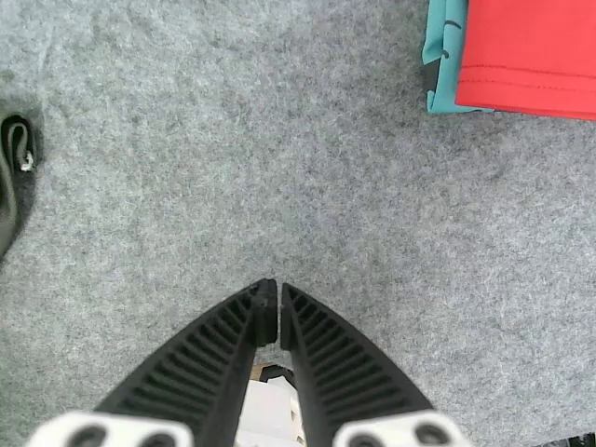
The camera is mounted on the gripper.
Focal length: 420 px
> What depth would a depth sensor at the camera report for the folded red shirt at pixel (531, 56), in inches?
It's about 7.1 inches away.
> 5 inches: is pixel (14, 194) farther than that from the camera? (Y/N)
Y
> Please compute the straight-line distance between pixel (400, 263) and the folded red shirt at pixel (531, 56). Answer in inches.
My estimate is 4.7 inches.
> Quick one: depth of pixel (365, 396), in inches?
Its depth is about 3.4 inches.
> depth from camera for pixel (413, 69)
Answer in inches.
Maybe 8.9 inches.
